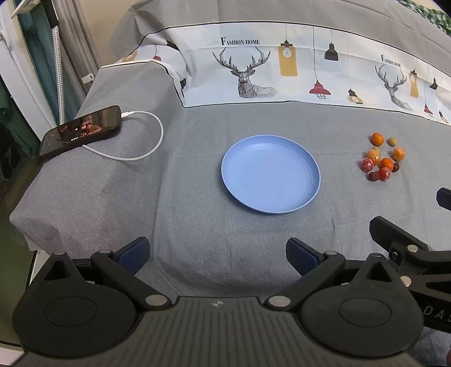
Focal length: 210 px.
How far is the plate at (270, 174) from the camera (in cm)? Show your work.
Physical size ~ 19.7 cm
Opposite edges: (220, 168), (320, 180)
Size in the image = sqrt((320 - 220)**2 + (180 - 168)**2) = 101 px
Distance = focal length * physical size / size in the image = 210 * 19.7 / 101 = 41.0 cm
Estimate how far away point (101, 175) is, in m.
0.258
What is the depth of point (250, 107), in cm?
55.5
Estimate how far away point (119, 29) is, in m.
0.523
